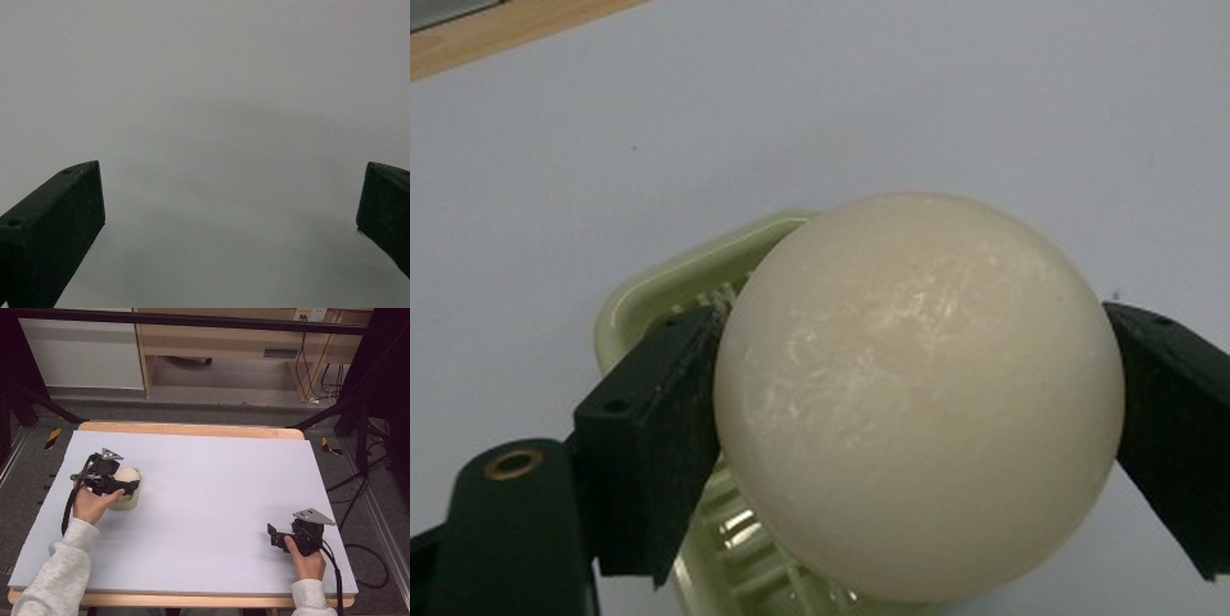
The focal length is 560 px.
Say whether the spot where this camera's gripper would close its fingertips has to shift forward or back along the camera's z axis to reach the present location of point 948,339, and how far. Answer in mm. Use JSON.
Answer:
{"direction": "back", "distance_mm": 38}

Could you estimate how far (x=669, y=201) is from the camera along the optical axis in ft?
0.741

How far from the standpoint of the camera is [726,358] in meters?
0.085

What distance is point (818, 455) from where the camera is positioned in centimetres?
7.5

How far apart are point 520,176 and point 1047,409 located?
0.775 ft

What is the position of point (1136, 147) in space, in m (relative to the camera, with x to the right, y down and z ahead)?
(0.129, -0.065, 0.217)

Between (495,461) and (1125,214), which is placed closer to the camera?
(495,461)

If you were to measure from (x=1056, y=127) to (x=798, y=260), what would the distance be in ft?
0.607

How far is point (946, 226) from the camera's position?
0.083m

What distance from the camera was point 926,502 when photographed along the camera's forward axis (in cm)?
7.2

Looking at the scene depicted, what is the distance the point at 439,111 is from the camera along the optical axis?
0.258 meters

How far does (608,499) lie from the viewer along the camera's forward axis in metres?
0.070

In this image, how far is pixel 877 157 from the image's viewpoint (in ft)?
0.743

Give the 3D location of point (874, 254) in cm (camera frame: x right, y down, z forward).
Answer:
(0.8, -0.8, 8.2)

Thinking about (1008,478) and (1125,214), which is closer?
(1008,478)

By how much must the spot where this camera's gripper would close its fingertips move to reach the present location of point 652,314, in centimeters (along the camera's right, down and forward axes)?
(-6.9, -0.6, 6.4)

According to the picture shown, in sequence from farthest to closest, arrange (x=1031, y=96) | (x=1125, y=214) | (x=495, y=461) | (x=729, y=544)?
1. (x=1031, y=96)
2. (x=1125, y=214)
3. (x=729, y=544)
4. (x=495, y=461)

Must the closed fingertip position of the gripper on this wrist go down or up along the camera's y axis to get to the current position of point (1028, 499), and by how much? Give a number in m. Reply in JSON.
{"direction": "down", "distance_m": 0.018}

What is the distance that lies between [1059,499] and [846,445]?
0.030 metres

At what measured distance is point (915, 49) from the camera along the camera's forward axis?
0.250 m

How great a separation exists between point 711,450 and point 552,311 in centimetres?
14.8

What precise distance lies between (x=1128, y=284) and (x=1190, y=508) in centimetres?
13.9

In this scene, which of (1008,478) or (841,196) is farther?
(841,196)

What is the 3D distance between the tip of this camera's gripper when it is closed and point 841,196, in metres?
0.119

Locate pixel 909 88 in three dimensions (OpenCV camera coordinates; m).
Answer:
(0.039, -0.096, 0.241)

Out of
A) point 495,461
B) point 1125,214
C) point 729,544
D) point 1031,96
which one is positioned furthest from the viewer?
point 1031,96
